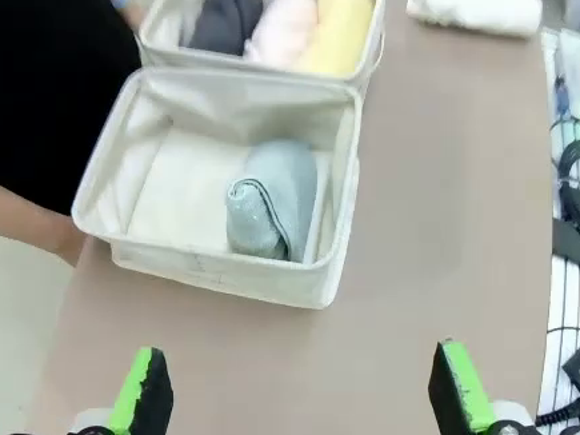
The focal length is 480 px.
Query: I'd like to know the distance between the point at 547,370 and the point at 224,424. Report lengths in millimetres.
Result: 492mm.
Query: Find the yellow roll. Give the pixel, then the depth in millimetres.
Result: 344,30, 601mm
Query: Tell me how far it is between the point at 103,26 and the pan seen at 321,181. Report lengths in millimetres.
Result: Not in this picture.
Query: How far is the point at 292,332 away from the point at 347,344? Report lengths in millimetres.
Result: 64mm.
